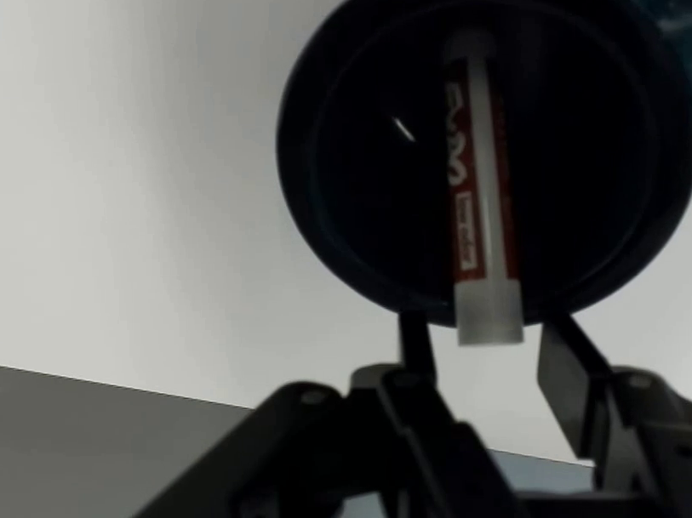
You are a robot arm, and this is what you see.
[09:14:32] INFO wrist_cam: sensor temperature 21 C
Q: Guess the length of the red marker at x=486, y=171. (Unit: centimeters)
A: About 8.9 cm.
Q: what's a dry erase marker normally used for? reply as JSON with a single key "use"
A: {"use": "writing on whiteboards"}
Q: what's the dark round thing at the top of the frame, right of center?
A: It's a dark bowl or similar round dish.
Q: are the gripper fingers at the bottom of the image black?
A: yes, they're black
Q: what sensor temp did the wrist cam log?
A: The wrist cam logged a sensor temperature of 21 C.
